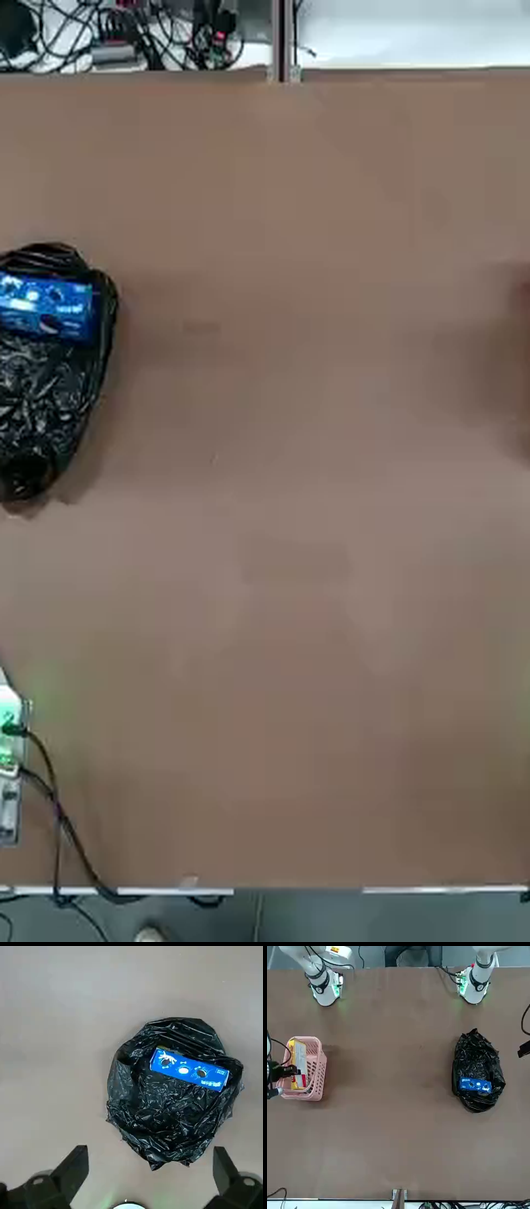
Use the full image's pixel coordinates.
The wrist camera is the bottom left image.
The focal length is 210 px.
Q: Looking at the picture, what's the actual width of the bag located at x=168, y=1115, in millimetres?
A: 341 mm
